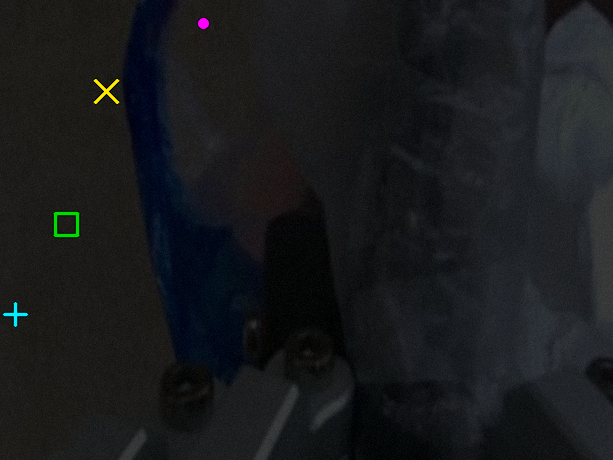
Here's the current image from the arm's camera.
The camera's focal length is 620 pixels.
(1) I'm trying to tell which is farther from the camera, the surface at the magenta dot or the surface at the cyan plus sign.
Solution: the surface at the magenta dot
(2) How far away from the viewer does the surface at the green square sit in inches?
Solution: about 16.7 inches
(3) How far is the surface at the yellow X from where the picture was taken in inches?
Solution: about 17.4 inches
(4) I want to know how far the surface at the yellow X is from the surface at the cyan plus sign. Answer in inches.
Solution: about 5.2 inches
